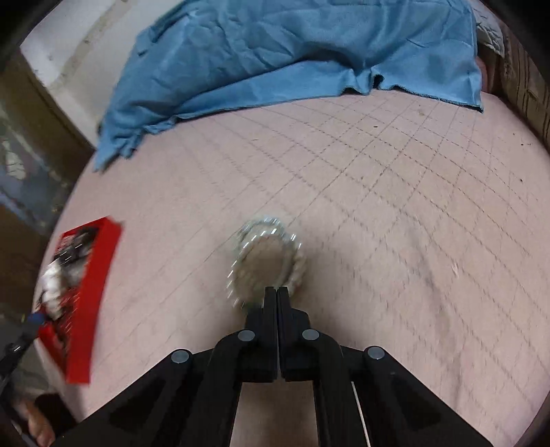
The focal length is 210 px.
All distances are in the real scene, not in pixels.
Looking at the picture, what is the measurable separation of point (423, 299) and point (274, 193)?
15.9cm

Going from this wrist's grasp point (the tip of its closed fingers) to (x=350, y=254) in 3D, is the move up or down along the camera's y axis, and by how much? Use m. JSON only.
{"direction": "up", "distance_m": 0.023}

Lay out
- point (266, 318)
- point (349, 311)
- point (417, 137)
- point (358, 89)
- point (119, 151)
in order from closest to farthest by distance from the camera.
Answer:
point (266, 318) → point (349, 311) → point (417, 137) → point (358, 89) → point (119, 151)

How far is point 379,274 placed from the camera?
135 mm

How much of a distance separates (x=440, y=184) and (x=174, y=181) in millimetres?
321

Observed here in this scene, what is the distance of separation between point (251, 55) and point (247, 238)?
0.34 m

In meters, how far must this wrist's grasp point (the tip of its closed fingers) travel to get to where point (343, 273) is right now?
0.05

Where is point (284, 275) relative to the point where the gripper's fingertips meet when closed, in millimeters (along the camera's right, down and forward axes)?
(8, -7, 27)

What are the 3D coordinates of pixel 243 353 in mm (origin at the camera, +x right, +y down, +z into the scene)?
(-11, 46, 73)

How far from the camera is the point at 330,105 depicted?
254 mm

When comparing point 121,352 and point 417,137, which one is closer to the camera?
point 121,352

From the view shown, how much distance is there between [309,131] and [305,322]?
8.74 inches

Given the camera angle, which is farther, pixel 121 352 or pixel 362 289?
pixel 121 352

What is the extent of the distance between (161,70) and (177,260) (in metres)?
0.43

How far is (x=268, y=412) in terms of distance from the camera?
106 millimetres

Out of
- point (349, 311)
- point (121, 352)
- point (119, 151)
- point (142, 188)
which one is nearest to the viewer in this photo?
point (349, 311)

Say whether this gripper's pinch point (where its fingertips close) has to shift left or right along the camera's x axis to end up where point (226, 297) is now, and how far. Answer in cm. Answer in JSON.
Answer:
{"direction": "left", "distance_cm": 3.8}

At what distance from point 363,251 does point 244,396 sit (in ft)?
0.45

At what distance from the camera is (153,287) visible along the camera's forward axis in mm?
186

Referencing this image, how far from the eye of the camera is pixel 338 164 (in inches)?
7.67

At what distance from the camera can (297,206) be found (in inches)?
7.25

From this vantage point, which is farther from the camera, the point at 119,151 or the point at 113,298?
the point at 119,151

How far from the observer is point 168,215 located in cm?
23.3

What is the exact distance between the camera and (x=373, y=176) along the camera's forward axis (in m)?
0.17

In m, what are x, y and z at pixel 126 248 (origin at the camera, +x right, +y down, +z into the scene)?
(-0.192, 0.016, 0.231)

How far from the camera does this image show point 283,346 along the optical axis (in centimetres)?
7.6

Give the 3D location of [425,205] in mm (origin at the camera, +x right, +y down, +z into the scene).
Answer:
(133, -27, 145)
